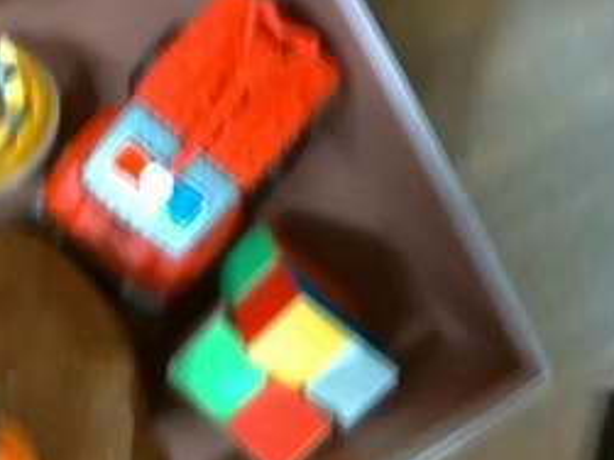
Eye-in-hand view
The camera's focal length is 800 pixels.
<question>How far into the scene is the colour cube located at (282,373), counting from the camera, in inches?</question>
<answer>~9.5in.</answer>
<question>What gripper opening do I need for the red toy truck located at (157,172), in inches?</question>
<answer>~1.8in.</answer>
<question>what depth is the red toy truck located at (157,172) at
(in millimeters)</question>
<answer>~230mm.</answer>
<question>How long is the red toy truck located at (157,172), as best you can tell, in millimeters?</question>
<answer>~92mm.</answer>
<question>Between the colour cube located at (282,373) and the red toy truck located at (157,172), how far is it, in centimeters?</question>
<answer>~7.2cm.</answer>
